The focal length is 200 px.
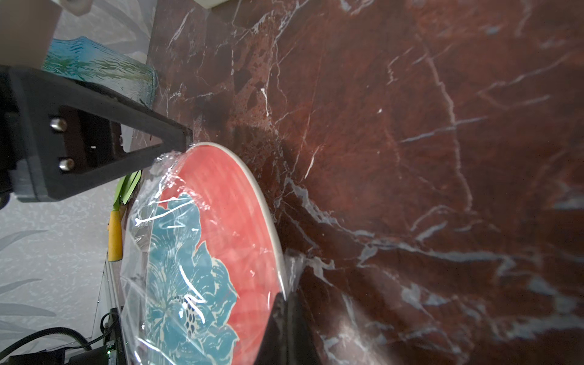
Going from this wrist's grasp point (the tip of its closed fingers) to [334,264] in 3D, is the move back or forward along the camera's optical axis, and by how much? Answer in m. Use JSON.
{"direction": "forward", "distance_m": 0.017}

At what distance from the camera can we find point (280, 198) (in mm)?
145

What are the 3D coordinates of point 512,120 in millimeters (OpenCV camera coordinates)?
(80, -21, 72)

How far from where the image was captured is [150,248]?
23.2 centimetres

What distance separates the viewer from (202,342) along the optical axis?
17.4cm

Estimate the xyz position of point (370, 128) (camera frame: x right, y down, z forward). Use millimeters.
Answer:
(44, -27, 106)

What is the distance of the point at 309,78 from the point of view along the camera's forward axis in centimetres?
13.8

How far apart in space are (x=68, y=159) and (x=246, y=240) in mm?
115

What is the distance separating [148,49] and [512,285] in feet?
2.21

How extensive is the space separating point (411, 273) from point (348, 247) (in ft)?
0.10

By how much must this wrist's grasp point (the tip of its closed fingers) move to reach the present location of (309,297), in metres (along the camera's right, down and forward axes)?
(0.013, 0.012, 0.026)

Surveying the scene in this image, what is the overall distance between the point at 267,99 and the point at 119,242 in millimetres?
479

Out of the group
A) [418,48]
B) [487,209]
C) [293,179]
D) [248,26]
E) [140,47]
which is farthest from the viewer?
[140,47]

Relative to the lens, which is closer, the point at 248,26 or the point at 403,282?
the point at 403,282

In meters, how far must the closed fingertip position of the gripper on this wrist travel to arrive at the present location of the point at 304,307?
0.04

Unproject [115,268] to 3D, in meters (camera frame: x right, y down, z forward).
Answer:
(-0.416, 0.193, 0.500)

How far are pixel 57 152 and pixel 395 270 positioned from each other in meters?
0.18

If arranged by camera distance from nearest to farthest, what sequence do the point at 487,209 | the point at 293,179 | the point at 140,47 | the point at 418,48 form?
the point at 487,209 < the point at 418,48 < the point at 293,179 < the point at 140,47

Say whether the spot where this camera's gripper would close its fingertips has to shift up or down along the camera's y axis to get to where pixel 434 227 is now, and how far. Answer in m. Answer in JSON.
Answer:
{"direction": "up", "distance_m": 0.034}

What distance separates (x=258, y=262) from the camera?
0.465 ft

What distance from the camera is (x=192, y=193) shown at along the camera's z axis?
0.20 m

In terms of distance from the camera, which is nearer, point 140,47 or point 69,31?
point 69,31

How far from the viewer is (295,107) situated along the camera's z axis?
144mm

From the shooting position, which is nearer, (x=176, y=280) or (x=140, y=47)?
(x=176, y=280)

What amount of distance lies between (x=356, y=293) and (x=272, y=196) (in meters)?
0.08

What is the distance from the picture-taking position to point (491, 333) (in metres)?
0.07

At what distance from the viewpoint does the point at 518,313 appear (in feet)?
0.22
